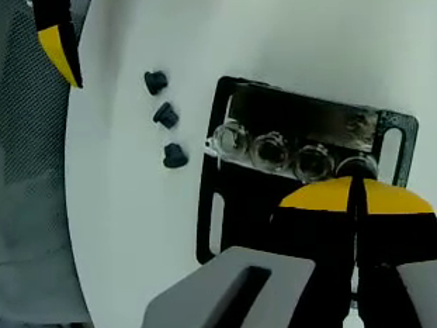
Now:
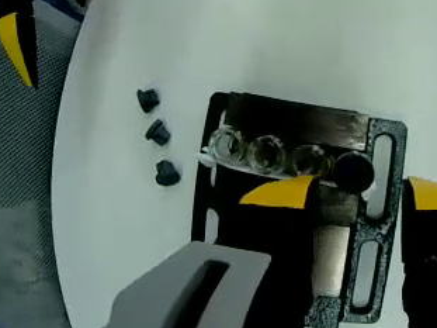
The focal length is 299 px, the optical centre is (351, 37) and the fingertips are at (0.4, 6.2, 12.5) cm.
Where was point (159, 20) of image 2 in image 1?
[168, 0]
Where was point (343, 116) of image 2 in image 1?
[352, 115]
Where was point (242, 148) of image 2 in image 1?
[246, 142]
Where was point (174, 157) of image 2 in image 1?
[182, 141]
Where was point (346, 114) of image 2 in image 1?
[355, 113]
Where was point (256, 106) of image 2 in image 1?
[262, 100]
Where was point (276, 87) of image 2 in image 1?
[284, 77]
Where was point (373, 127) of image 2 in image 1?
[382, 121]
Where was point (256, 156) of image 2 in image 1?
[259, 153]
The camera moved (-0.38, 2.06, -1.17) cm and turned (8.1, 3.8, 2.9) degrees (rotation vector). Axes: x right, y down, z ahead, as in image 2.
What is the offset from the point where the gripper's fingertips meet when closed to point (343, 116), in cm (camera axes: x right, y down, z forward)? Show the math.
In image 1: (352, 115)
Lens distortion: small
Without the rotation = (352, 115) rotated by (-8.1, -3.8, -2.9) degrees = (337, 163)
Shift in y = 163 − 116 = 47 px
Pixels from centre = 163 − 37 = 126 px
Depth = (focal length × move down − pixels from centre × move ahead) ÷ shift = (299 × 2.06 − 126 × (-1.17)) ÷ 47 = (615.94 − (-147.42)) ÷ 47 = 763.36 ÷ 47 = 16.2 cm
Right of the camera = (x − centre x) × depth ÷ focal length = (343 − 351) × 16.2 ÷ 299 = -0.4 cm
Down from the camera = (y − centre y) × depth ÷ focal length = (116 − 37) × 16.2 ÷ 299 = 4.3 cm
From the fingertips = (right, down, depth) − fingertips = (-0.4, 4.3, 16.2) − (0.4, 6.2, 12.5) = (-0.8, -1.9, 3.7) cm
Between the fingers? no
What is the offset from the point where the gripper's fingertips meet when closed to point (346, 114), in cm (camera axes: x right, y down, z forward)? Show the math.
In image 1: (355, 113)
Lens distortion: small
Without the rotation = (355, 113) rotated by (-8.1, -3.8, -2.9) degrees = (340, 160)
Shift in y = 160 − 114 = 46 px
Pixels from centre = 160 − 37 = 123 px
Depth = (focal length × move down − pixels from centre × move ahead) ÷ shift = (299 × 2.06 − 123 × (-1.17)) ÷ 46 = (615.94 − (-143.91)) ÷ 46 = 759.85 ÷ 46 = 16.5 cm
Right of the camera ≈ -0.3 cm
Down from the camera ≈ 4.4 cm
From the fingertips = (right, down, depth) − fingertips = (-0.3, 4.4, 16.5) − (0.4, 6.2, 12.5) = (-0.7, -1.8, 4.0) cm
Between the fingers? no
